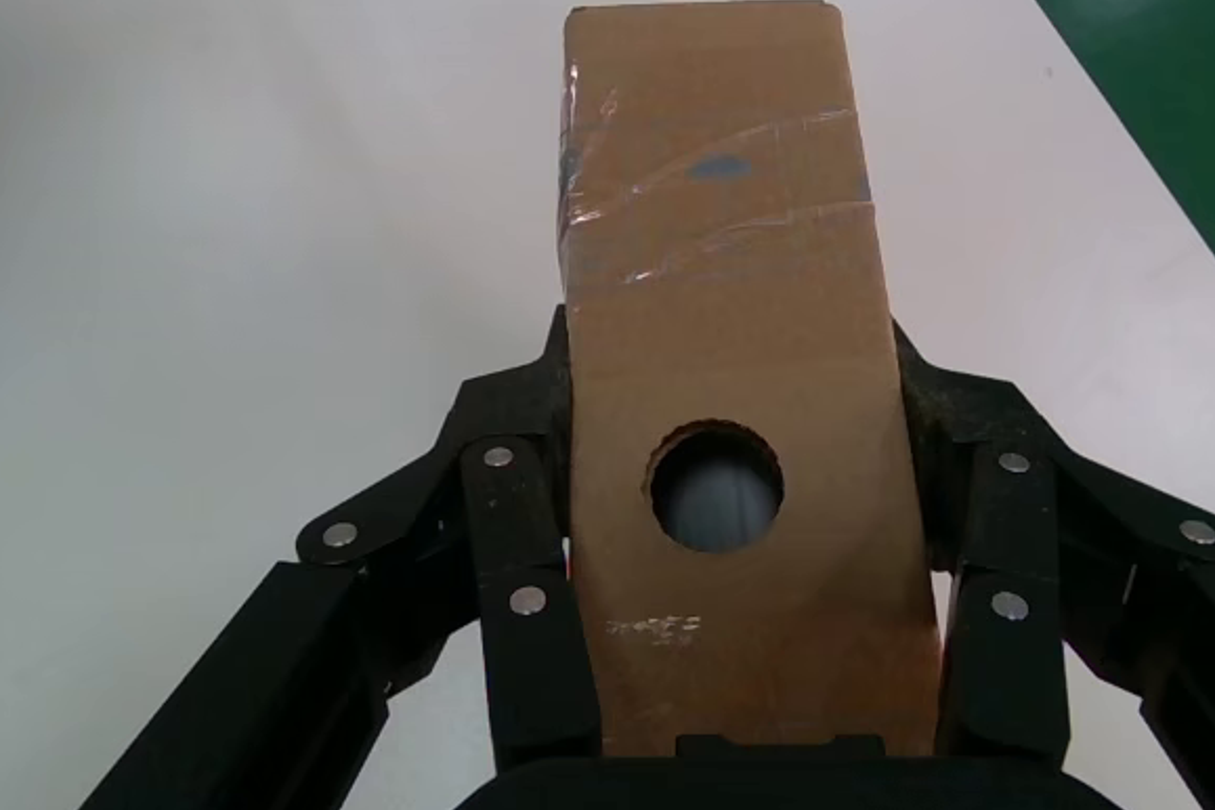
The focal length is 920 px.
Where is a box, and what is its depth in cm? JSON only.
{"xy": [762, 643], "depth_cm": 12.4}
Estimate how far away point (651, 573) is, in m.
0.128
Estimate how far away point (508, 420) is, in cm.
12.7
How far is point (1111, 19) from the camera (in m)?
1.497
